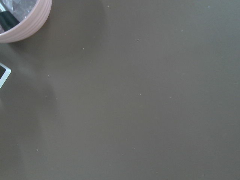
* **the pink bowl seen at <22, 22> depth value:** 275mm.
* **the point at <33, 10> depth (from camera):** 273mm.
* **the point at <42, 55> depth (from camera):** 363mm.
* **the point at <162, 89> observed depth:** 341mm.
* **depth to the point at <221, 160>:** 326mm.
